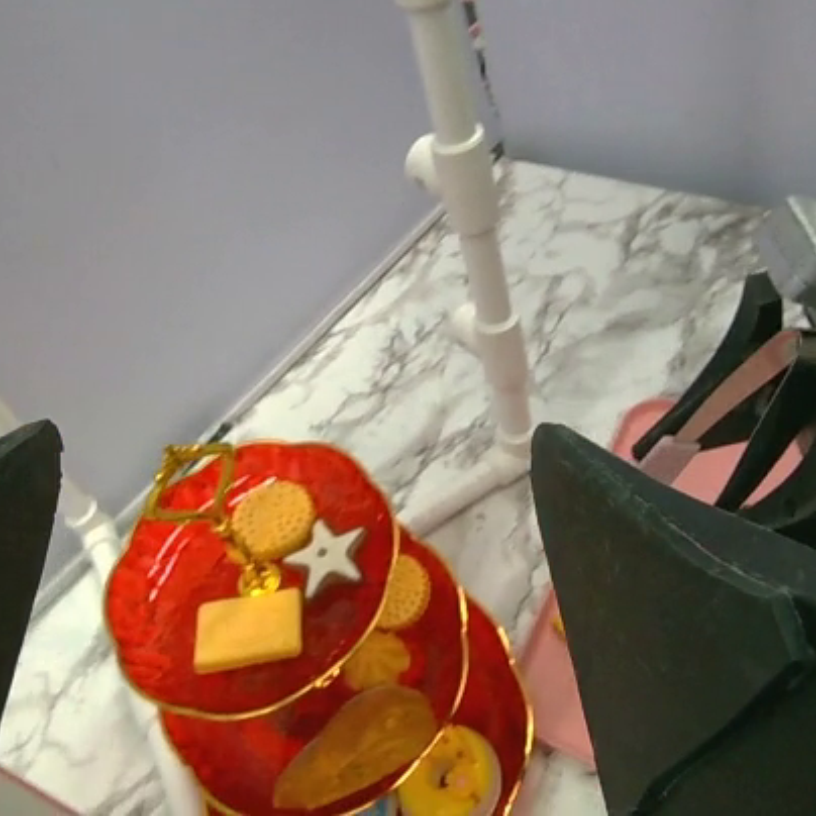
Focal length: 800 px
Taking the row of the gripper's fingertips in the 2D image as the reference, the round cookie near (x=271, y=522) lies below it.
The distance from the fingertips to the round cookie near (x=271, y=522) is 30.1 centimeters.
